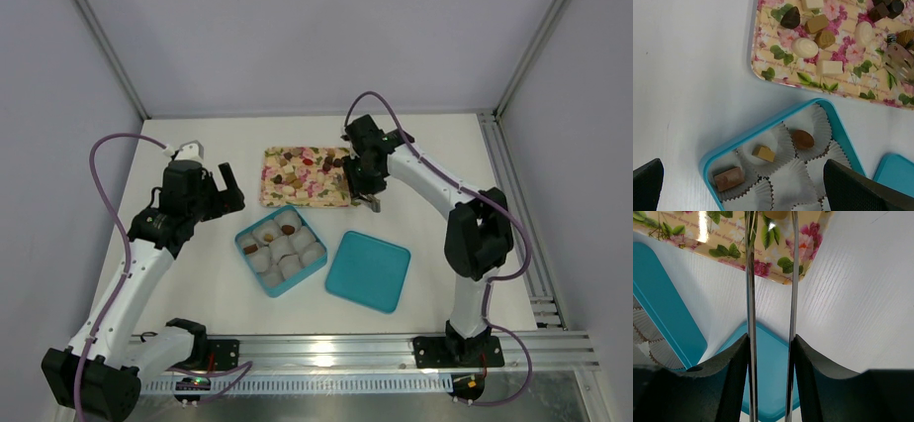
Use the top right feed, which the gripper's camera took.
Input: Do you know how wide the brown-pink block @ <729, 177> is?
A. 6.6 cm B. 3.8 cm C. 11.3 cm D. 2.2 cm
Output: D
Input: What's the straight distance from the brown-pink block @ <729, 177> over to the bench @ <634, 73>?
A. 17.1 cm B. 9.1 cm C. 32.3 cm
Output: A
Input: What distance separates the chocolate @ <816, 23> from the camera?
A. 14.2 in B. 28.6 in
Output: A
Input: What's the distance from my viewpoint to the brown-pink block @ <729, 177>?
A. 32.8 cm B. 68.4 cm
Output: A
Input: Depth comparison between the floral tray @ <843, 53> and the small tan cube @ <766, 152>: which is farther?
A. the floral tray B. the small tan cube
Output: A
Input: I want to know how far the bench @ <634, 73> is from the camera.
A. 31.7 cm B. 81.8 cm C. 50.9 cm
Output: A
